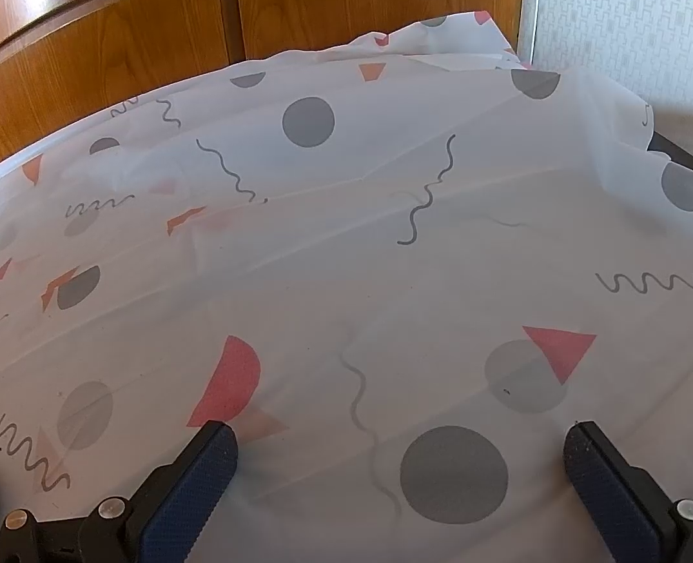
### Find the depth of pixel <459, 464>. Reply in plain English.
The camera is 10.0 cm from pixel <459, 464>.

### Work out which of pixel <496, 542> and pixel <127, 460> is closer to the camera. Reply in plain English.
Pixel <496, 542> is in front.

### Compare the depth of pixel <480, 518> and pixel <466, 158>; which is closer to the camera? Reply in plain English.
That would be pixel <480, 518>.

